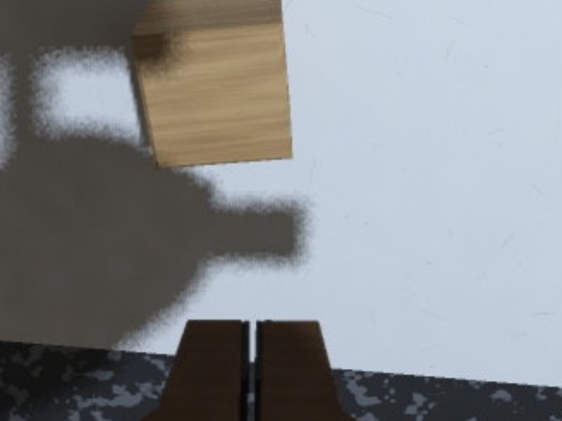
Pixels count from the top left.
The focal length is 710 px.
Does the camera see the point at (x=28, y=86) at a greater distance than the block at (x=213, y=78)? Reply YES or NO.
YES.
camera to the point at (x=138, y=67) longer than camera to the point at (x=98, y=28)? Reply YES or NO.
NO.
what is distance of the point at (x=387, y=0) to the camera
Use cm. Roughly is fine.
Roughly 22 cm.
What's the depth of the point at (x=55, y=64) in this frame? Use cm. Roughly is fine.
Roughly 23 cm.
Estimate the distance between the camera and the point at (x=351, y=109). Use cm. Roughly is fine.
Roughly 24 cm.
Let me check the distance from the point at (x=387, y=0) to the block at (x=213, y=78). Use cm. Roughly is fine.
Roughly 7 cm.
